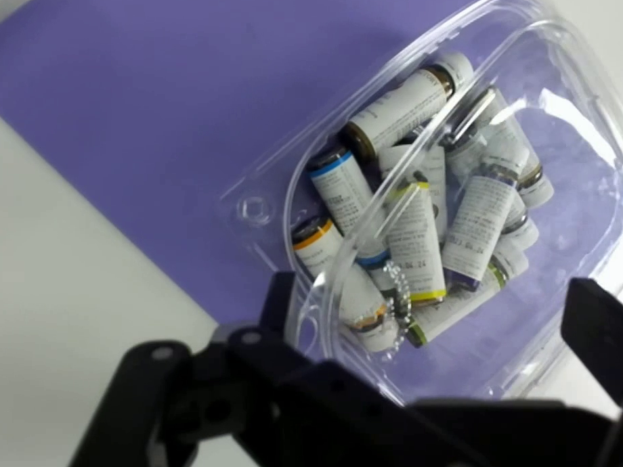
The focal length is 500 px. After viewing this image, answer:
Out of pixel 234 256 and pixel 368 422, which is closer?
pixel 368 422

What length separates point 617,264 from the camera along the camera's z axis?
1.091ft

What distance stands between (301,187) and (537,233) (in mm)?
143

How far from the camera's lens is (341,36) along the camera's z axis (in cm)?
25.7

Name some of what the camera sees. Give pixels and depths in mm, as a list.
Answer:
- bottles (417, 240): 240 mm

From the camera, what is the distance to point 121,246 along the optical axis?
235 millimetres

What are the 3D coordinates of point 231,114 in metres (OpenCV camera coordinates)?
(-0.039, -0.058, 0.244)

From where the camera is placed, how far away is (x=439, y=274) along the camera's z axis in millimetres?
247

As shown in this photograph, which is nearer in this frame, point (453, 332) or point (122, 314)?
point (122, 314)

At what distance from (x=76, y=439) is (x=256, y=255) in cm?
11.8

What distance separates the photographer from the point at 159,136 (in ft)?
0.772

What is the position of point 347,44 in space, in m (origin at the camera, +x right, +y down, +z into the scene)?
(0.019, -0.099, 0.259)

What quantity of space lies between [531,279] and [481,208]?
94 millimetres

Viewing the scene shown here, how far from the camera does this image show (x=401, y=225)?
24.1 cm

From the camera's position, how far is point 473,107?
0.261 meters

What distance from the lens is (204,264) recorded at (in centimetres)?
24.7

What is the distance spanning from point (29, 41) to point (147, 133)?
0.190 feet

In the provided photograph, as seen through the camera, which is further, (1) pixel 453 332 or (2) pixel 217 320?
(1) pixel 453 332
